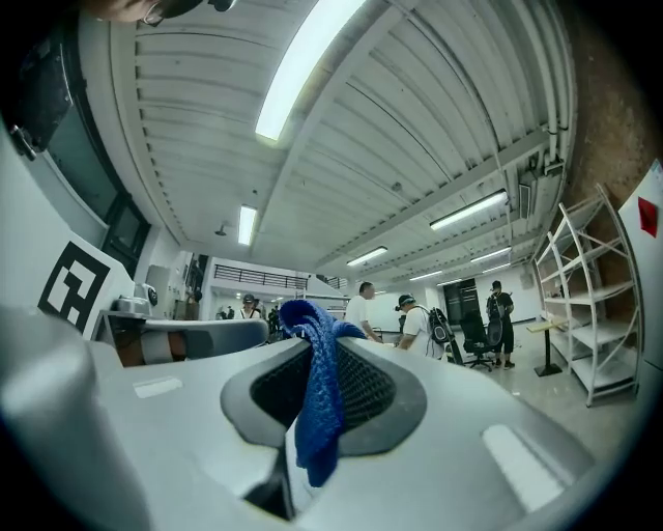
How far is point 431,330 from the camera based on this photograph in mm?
1436

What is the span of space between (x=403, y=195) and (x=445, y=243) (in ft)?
6.971

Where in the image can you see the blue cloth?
[316,394]

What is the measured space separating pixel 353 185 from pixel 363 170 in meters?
0.250

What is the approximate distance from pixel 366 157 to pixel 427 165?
0.760 m

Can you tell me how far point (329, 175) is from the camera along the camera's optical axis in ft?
5.728

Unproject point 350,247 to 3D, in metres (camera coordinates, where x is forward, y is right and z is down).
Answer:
(3.367, 0.451, -0.300)

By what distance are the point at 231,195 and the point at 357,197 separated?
5.966 ft

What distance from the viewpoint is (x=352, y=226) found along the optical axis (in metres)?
2.805

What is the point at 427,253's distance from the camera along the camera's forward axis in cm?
357.2

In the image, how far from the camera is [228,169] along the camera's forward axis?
151.4cm

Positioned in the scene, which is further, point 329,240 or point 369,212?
point 329,240

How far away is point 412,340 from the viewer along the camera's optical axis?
1.528 meters

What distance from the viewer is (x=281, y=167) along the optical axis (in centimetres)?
153.0

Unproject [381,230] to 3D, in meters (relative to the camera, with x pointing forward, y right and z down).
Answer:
(2.648, 0.914, -0.536)

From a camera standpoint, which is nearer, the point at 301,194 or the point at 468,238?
the point at 301,194

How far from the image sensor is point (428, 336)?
143.1cm
